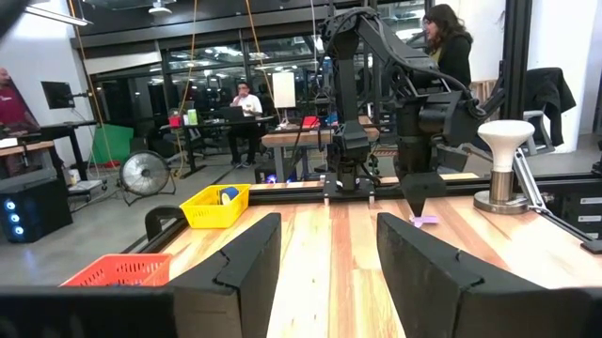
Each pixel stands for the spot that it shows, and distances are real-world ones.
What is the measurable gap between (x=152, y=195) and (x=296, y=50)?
2.959 m

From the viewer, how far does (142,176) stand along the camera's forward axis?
11.426 ft

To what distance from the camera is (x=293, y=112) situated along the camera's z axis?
2.382 meters

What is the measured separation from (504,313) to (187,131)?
14.925 ft

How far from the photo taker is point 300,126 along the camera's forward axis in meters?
2.131

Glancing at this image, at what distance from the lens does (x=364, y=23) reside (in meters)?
0.579

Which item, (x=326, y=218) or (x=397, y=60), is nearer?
(x=397, y=60)

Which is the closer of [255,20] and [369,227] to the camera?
[369,227]

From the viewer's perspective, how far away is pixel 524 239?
497 millimetres

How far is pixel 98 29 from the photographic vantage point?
4.591 metres

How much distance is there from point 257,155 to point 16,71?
2.998 meters

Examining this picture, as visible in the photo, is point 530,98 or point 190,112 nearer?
point 530,98

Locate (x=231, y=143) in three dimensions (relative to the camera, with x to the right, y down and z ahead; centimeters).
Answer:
(-104.5, -42.2, 447.9)

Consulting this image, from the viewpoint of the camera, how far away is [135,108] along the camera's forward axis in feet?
16.065

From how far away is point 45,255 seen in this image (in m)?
2.480

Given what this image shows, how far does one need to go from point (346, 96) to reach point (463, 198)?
0.357 metres

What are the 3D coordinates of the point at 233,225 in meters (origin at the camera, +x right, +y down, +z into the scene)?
(-0.150, 0.117, 0.660)
